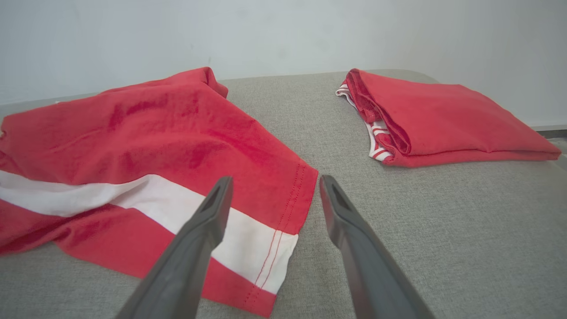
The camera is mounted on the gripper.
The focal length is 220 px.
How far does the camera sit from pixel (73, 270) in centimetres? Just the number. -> 15.7
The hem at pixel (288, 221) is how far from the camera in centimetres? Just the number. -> 17.3
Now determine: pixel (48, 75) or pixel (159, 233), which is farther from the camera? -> pixel (48, 75)
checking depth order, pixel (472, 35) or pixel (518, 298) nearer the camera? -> pixel (518, 298)
